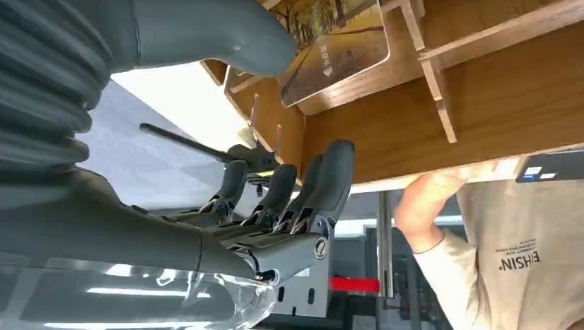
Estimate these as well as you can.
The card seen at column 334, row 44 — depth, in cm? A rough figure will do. Roughly 12 cm.
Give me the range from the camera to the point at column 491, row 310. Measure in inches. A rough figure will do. It's roughly 24 in from the lens.
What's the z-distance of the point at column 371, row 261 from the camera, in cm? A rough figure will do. I'd estimate 333 cm.
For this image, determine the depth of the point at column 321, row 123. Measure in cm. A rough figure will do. Roughly 22 cm.
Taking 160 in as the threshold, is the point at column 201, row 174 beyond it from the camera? No
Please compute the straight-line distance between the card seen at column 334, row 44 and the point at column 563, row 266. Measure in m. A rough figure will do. Close to 0.72 m.
